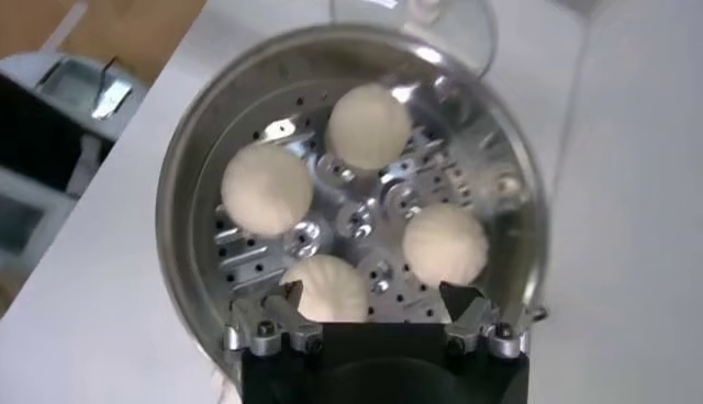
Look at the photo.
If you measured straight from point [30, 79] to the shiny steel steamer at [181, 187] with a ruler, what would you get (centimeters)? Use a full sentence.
From point [30, 79] to the shiny steel steamer at [181, 187] it is 98.5 centimeters.

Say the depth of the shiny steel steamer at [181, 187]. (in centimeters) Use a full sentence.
Seen from the camera, the shiny steel steamer at [181, 187] lies at a depth of 26.0 centimeters.

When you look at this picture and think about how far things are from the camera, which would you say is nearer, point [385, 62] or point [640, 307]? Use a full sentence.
Looking at point [385, 62] and point [640, 307], what sits nearer the lens is point [385, 62].

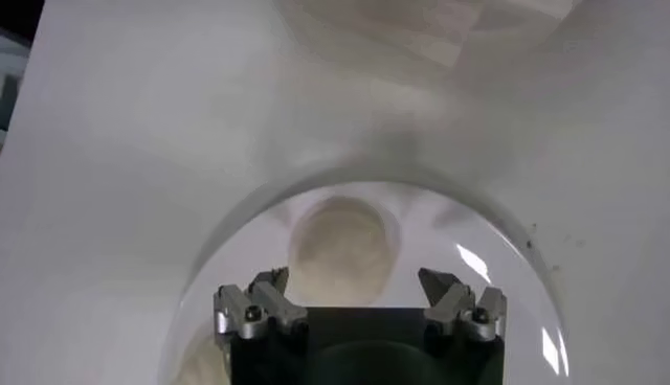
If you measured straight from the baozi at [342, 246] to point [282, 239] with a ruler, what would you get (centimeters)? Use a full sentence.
From the baozi at [342, 246] to point [282, 239] it is 4.8 centimeters.

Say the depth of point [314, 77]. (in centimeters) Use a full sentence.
Seen from the camera, point [314, 77] lies at a depth of 29.6 centimeters.

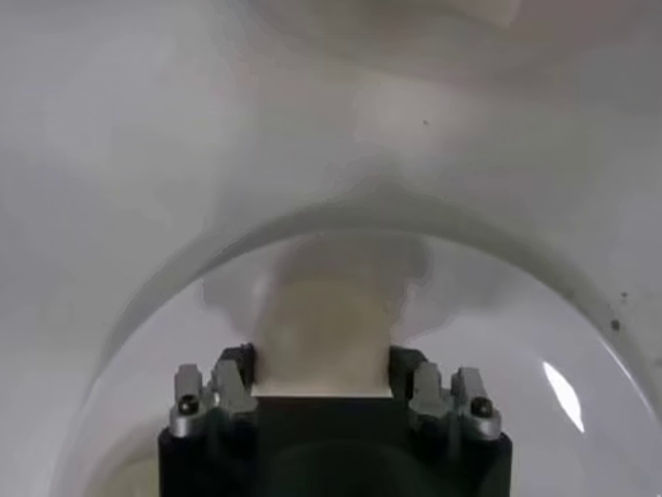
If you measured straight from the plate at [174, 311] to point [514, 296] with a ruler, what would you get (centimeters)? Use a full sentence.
From the plate at [174, 311] to point [514, 296] it is 17.1 centimeters.

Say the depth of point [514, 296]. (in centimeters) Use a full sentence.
Seen from the camera, point [514, 296] lies at a depth of 23.4 centimeters.

